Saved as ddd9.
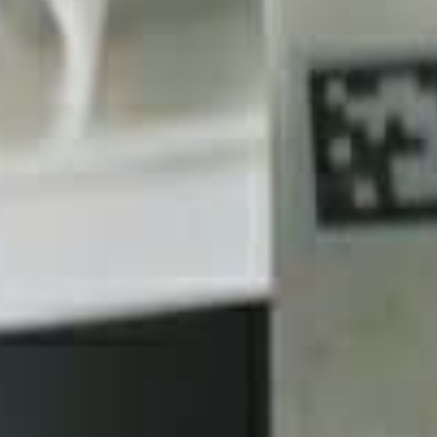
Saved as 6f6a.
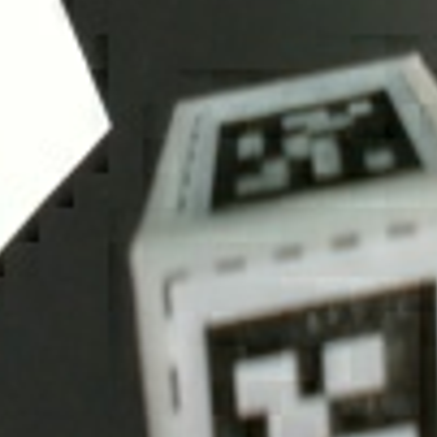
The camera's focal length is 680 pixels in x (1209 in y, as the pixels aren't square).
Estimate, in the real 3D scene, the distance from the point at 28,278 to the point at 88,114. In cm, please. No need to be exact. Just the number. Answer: 3
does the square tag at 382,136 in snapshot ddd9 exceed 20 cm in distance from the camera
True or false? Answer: false
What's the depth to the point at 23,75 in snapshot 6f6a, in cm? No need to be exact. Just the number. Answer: 21
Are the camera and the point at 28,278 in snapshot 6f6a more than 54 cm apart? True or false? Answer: false
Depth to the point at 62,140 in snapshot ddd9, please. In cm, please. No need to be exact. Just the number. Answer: 15
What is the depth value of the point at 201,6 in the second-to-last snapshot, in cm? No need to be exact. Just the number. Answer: 16
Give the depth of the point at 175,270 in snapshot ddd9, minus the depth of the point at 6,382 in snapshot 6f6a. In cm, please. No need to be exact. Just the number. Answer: -7
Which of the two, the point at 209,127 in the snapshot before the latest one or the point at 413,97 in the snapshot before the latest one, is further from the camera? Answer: point at 209,127 in the snapshot before the latest one
